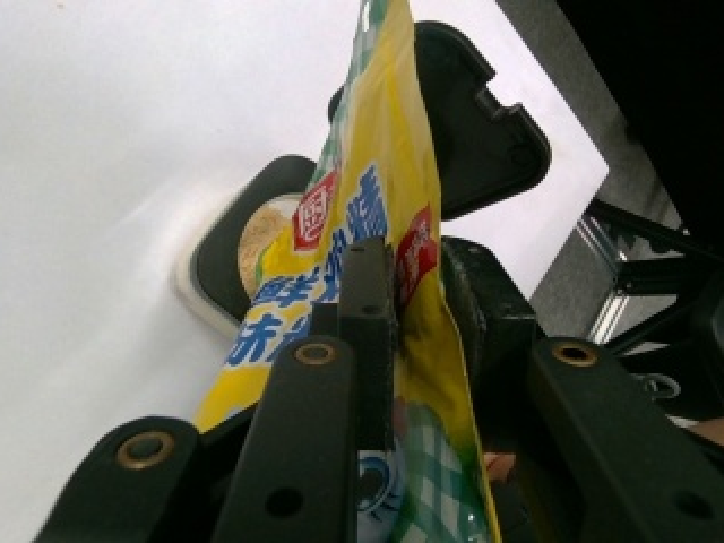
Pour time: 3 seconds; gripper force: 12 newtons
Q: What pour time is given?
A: 3 seconds
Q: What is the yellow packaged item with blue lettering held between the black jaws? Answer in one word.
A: Bag
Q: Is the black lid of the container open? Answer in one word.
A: Yes
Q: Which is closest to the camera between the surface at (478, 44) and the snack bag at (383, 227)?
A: The snack bag at (383, 227) is nearer the lens.
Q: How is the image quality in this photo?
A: The photo is a little soft and grainy, but the main objects are still clear.
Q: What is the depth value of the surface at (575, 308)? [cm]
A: It's roughly 139.7 centimeters from the lens.
